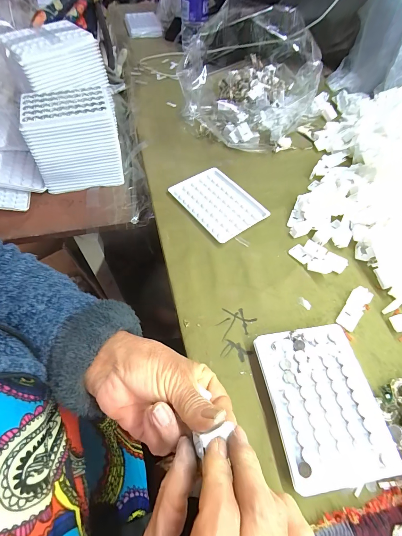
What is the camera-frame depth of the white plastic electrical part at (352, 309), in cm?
31.0
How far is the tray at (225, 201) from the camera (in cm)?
39.0
